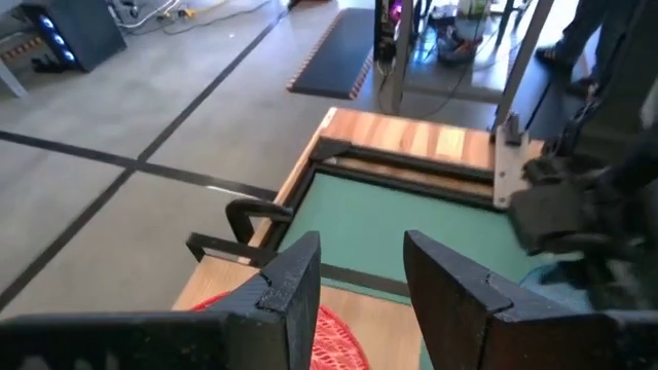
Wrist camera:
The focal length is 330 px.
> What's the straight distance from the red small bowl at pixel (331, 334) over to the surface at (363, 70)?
approx. 92.4 inches
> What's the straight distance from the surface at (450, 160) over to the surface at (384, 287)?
approx. 14.7 inches
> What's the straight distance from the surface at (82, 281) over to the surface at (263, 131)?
approx. 43.9 inches
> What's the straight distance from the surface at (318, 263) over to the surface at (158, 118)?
approx. 91.2 inches
